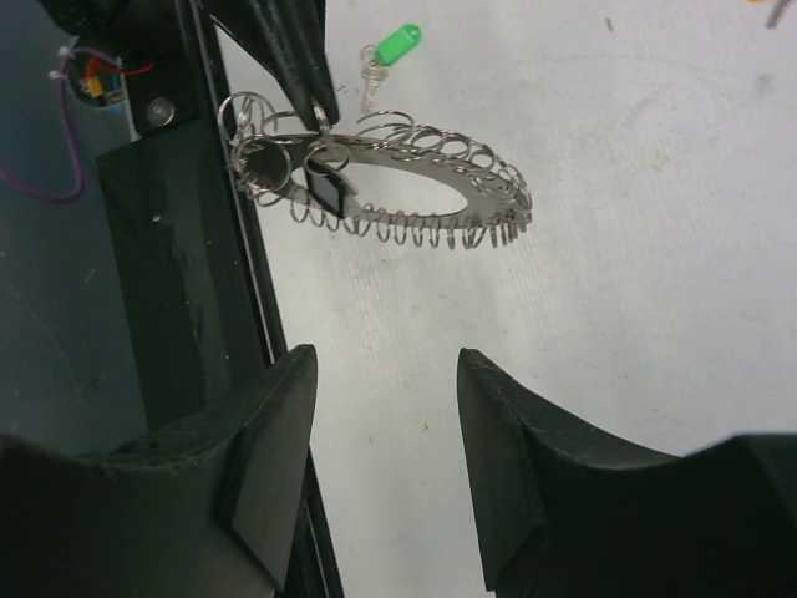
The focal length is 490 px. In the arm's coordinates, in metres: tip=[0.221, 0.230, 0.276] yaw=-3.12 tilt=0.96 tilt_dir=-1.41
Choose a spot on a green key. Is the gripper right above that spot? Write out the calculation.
Green key: pixel (394, 46)
Going straight down, the gripper lands at: (453, 344)
Error right in the picture ≈ -0.051 m
Error up in the picture ≈ 0.268 m
Picture right, in the arm's axes = (cos(yaw), sin(yaw)) = (cos(-3.12), sin(-3.12)) = (-1.000, -0.022)
Picture up, in the arm's axes = (-sin(yaw), cos(yaw)) = (0.022, -1.000)
Move = error right × picture right + error up × picture up = -0.051 × (-1.000, -0.022) + 0.268 × (0.022, -1.000) = (0.057, -0.267) m
Goal = tip + move = (0.221, 0.230) + (0.057, -0.267) = (0.278, -0.037) m
Distance to move = √(0.057² + (-0.267)²) = 0.273 m
Lined up (within 0.02 m)? 0.273 ≥ 0.02, so no
